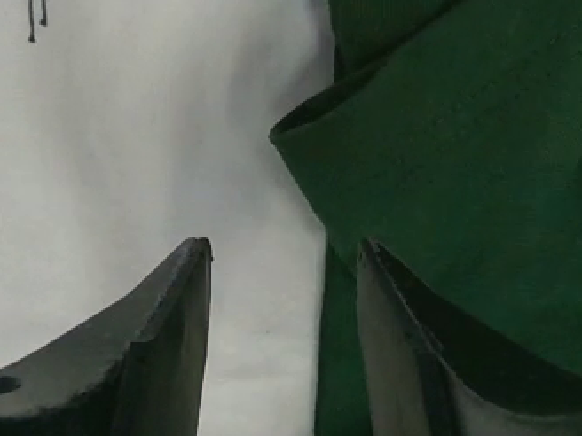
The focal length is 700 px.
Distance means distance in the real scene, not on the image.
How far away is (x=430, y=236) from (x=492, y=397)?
0.320 feet

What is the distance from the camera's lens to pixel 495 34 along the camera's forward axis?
0.148 m

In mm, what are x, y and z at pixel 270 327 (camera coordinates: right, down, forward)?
(-5, 28, 183)

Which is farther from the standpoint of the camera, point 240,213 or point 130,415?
point 240,213

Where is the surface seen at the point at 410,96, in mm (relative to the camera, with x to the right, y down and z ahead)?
(27, -27, 153)

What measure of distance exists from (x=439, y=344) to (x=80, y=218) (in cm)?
10.4

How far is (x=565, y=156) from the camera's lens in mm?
157

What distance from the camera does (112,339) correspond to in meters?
0.093

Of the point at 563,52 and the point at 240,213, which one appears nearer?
the point at 563,52

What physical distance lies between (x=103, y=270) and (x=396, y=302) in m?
0.088

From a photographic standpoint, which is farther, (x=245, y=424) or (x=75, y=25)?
(x=245, y=424)

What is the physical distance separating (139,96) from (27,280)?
51 mm

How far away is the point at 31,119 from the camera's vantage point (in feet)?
0.523

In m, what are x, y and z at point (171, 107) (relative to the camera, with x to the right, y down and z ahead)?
(-0.029, -0.027, 0.167)

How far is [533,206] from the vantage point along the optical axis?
0.530ft

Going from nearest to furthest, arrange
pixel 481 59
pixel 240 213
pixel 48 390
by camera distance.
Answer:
pixel 48 390
pixel 481 59
pixel 240 213

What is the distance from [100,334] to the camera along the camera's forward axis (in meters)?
0.095

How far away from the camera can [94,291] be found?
17.0cm

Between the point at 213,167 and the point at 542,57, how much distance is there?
8.1cm

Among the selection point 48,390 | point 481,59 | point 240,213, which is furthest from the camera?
point 240,213

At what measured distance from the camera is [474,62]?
150 millimetres

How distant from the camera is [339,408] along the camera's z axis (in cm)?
19.0

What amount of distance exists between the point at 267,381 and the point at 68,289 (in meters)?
0.056
